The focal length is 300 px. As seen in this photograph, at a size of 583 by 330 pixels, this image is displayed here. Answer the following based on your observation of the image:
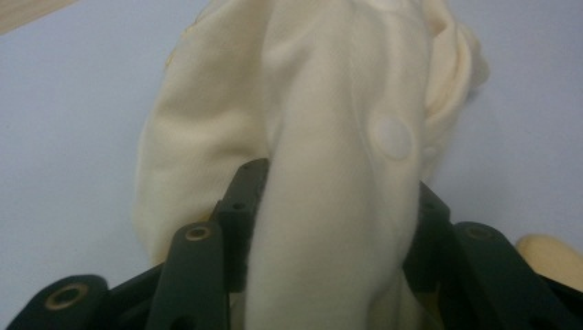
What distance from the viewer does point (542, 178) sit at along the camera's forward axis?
13.6 cm

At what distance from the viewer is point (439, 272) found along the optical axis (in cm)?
7.4

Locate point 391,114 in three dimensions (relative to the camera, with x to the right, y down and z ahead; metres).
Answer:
(0.029, -0.015, 0.087)

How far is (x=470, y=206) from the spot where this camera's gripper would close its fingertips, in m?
0.072

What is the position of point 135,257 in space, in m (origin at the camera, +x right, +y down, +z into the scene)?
(-0.059, 0.035, 0.112)

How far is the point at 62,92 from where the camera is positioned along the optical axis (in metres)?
0.154

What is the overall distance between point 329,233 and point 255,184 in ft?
0.106

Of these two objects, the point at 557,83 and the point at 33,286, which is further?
the point at 557,83

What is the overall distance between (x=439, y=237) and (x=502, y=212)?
0.251 ft

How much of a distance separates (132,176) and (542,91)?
0.211 m

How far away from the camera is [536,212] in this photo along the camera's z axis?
129mm

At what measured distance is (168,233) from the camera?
103mm

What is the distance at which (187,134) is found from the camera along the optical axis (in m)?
0.105

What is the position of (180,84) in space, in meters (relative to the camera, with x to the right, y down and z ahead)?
(-0.038, -0.027, 0.101)

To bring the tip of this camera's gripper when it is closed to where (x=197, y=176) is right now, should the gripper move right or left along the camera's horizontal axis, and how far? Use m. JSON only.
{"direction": "left", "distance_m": 0.042}

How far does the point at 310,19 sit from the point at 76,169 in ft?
0.404

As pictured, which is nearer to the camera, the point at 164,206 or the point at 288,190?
the point at 288,190

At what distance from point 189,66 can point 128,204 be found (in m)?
0.063

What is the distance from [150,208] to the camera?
10.7 cm

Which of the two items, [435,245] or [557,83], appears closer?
[435,245]

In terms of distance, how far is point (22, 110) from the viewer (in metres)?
0.149

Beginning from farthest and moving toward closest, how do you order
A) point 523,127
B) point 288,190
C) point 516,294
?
1. point 523,127
2. point 288,190
3. point 516,294

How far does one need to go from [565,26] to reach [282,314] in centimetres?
23.1

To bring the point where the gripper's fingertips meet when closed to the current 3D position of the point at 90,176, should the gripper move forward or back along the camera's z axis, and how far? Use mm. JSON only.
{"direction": "forward", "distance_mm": 21}

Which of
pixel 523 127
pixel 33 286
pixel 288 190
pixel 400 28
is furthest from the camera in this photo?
pixel 523 127

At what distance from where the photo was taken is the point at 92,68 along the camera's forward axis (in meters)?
0.161

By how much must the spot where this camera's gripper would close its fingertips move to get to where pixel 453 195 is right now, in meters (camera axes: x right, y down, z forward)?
(0.062, 0.006, 0.019)
